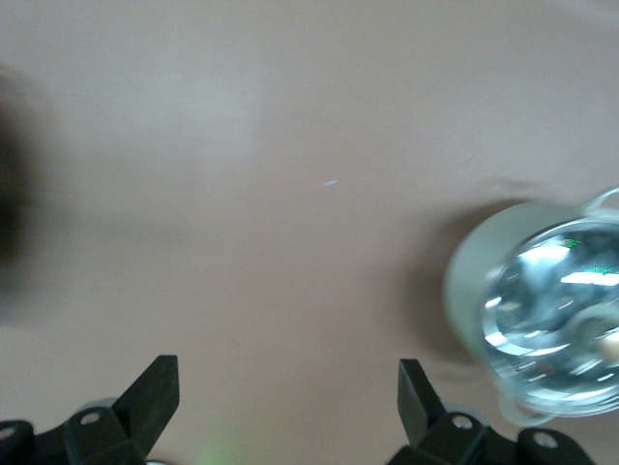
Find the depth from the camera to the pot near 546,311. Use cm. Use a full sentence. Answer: The pot near 546,311 lies at roughly 52.0 centimeters from the camera.
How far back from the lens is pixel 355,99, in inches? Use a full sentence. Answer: Pixel 355,99 has a depth from the camera of 20.5 inches.
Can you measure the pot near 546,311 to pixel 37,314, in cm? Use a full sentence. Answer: A string stretched from the pot near 546,311 to pixel 37,314 would measure 78.8 centimeters.
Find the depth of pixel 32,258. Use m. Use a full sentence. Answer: From the viewpoint of this photo, pixel 32,258 is 0.593 meters away.
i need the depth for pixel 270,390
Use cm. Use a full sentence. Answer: Looking through the camera, pixel 270,390 is about 61.8 centimeters away.
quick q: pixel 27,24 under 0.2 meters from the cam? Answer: nope
